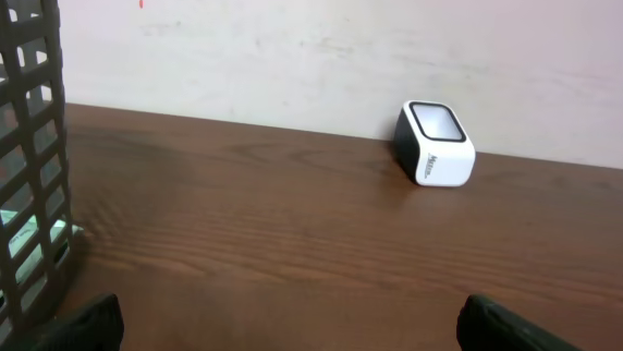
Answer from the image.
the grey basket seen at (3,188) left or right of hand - Left.
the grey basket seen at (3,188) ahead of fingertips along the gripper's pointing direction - 8.3 cm.
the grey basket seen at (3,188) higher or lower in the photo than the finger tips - Higher.
